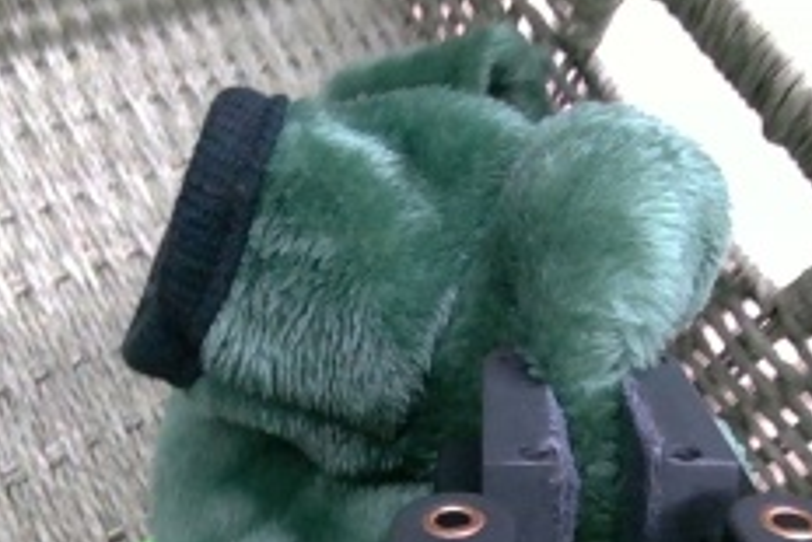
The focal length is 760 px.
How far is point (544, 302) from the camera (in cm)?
10.0
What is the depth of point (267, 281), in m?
0.12
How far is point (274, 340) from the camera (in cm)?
11.4
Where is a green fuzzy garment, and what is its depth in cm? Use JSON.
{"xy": [477, 222], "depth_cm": 12.1}
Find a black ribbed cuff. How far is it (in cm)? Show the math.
Location: (194, 267)
Edges: (173, 222), (242, 247)
Span in pixels = sqrt((242 - 173)^2 + (247 - 222)^2) = 73 px
True span ≈ 1.1 cm
Depth = focal length * true span / span in pixels = 760 * 1.1 / 73 = 11.5 cm
